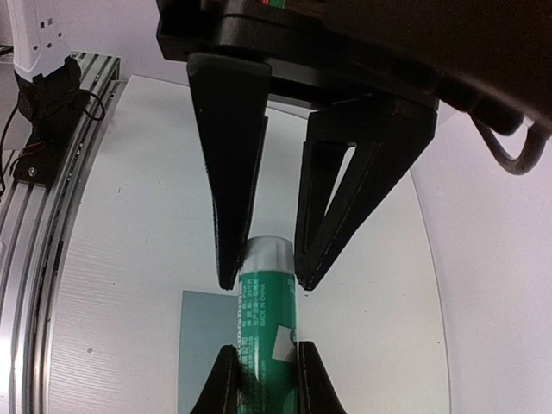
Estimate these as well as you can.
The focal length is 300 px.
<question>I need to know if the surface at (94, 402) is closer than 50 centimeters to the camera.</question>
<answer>yes</answer>
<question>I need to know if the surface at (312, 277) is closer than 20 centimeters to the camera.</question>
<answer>yes</answer>
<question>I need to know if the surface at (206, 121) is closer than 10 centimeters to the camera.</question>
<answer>yes</answer>
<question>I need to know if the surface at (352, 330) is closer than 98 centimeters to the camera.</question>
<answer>yes</answer>
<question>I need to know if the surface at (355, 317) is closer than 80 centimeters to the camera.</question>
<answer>yes</answer>
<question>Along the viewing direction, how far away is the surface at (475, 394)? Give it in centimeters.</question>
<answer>42.5 centimeters</answer>
